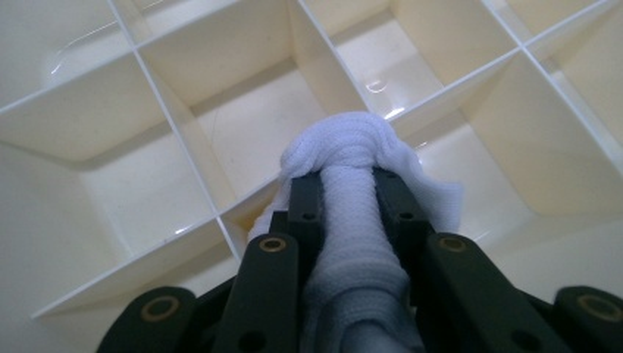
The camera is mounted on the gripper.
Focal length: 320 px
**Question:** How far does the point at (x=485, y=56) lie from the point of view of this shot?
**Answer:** Around 12.0 cm

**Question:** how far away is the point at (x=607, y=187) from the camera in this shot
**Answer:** Around 10.2 cm

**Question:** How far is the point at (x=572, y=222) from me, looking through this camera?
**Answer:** Around 11.6 cm

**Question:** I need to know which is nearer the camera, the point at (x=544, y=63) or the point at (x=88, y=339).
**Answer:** The point at (x=88, y=339)

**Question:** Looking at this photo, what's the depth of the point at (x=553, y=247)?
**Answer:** Around 11.0 cm

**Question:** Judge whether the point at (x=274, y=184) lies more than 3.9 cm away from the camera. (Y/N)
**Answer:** Y

